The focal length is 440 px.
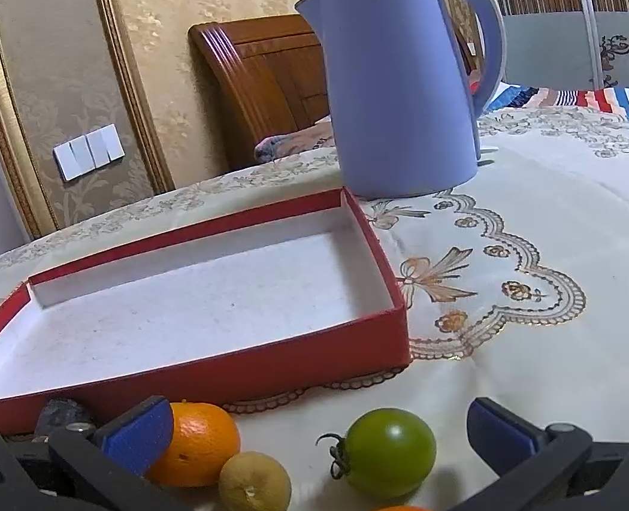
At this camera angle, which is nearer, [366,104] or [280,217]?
[280,217]

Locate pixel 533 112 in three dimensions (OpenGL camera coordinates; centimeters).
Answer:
(37.3, 25.1, -67.6)

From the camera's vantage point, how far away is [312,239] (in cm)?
36.1

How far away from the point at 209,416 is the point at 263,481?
3.5cm

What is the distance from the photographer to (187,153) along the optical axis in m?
1.223

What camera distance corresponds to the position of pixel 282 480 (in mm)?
144

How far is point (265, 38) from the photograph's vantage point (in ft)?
4.317

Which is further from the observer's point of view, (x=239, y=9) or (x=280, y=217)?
(x=239, y=9)

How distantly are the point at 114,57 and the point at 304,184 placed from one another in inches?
31.20

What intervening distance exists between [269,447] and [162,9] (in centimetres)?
129.0

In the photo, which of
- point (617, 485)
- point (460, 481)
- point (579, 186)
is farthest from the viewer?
point (579, 186)

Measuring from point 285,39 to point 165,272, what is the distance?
1.244 m

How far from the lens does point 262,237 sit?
14.48 inches

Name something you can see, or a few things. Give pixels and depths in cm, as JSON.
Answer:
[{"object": "green tomato", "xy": [392, 453], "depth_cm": 13.4}]

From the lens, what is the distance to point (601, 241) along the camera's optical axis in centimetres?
26.4

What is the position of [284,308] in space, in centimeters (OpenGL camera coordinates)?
(-1.9, -3.3, -27.8)

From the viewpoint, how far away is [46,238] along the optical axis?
66.0 cm

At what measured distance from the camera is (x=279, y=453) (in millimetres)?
177
